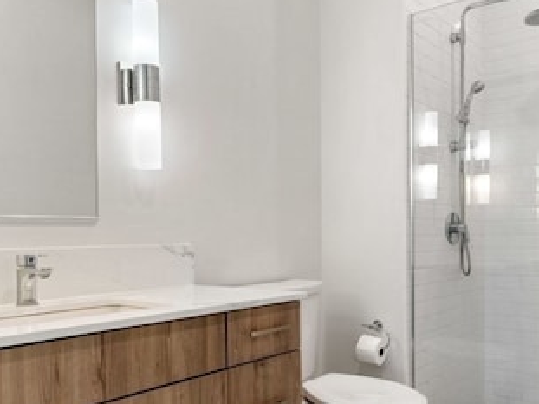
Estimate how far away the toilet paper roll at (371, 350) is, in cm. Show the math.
Endpoints: (354, 349), (388, 349)
True size ≈ 14.5 cm
Size in the image = 388 - 354 = 34 px
Focal length ≈ 550 px
Depth = focal length * true size / size in the image = 550 * 14.5 / 34 = 234.6 cm
